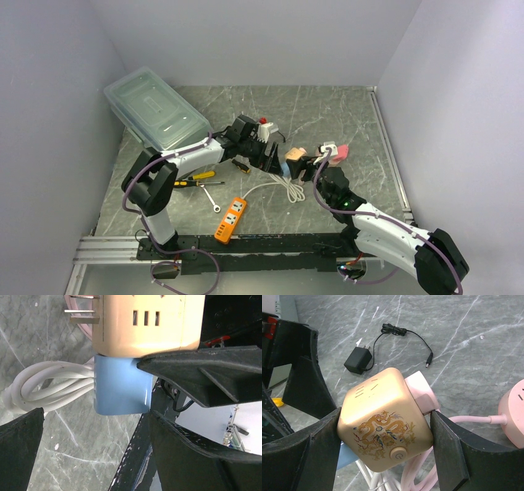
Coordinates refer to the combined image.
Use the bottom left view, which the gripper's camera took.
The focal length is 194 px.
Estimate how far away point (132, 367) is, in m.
0.124
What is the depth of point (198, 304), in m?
0.105
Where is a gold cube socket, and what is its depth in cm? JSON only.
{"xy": [147, 318], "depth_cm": 10.2}
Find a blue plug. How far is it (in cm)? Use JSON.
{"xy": [121, 387], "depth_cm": 12.8}
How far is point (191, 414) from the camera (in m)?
0.498
